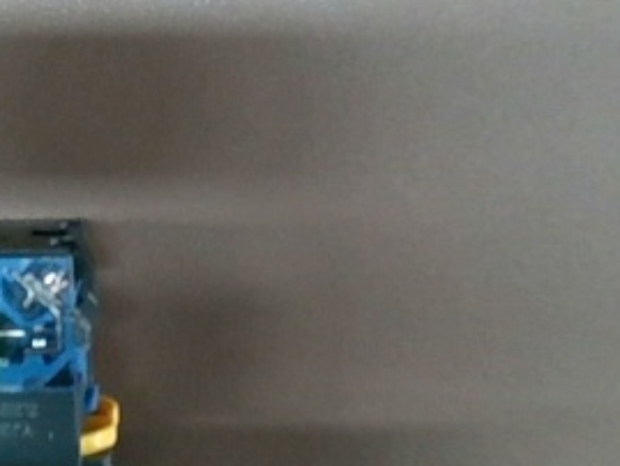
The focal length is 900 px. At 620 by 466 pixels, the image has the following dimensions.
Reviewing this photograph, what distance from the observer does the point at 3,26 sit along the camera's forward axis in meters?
0.156

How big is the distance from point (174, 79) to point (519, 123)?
0.216 ft

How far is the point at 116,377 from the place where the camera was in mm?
176

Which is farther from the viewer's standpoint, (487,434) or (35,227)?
(487,434)

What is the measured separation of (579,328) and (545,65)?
0.053 meters

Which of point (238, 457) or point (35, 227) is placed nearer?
point (35, 227)

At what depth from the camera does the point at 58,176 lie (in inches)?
6.47

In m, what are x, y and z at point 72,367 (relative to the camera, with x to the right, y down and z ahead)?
(-0.040, 0.023, 0.148)

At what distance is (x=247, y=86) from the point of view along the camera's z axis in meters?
0.166

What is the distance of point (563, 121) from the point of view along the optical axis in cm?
17.8

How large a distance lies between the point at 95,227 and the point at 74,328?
0.028 meters

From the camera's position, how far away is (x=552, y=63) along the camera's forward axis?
0.572 ft

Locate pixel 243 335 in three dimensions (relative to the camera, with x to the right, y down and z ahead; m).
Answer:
(-0.014, 0.020, 0.178)

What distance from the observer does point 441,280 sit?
182 mm

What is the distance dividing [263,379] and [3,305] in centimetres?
6.0

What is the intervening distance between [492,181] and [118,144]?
72 mm

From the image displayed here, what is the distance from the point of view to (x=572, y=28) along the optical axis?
17.3cm

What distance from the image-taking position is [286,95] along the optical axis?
0.168 meters

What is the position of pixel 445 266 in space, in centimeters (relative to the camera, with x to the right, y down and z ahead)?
(2.6, 0.6, 18.1)

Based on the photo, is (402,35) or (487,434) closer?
(402,35)
